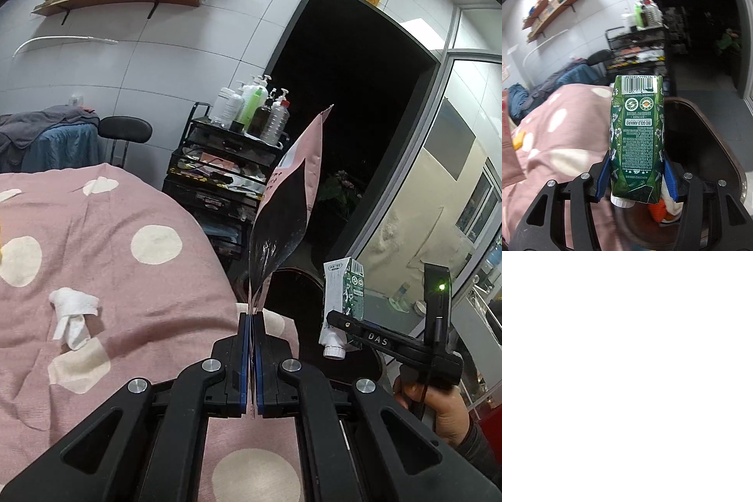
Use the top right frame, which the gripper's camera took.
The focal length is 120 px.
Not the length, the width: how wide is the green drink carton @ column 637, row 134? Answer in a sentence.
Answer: The true width of the green drink carton @ column 637, row 134 is 4.8 centimeters.
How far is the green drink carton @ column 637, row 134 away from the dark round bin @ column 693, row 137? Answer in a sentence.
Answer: The vector from the green drink carton @ column 637, row 134 to the dark round bin @ column 693, row 137 has a length of 24.9 centimeters.
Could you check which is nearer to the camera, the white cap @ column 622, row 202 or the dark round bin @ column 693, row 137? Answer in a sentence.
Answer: Weighing the white cap @ column 622, row 202 against the dark round bin @ column 693, row 137 for camera distance, the nearer is the white cap.
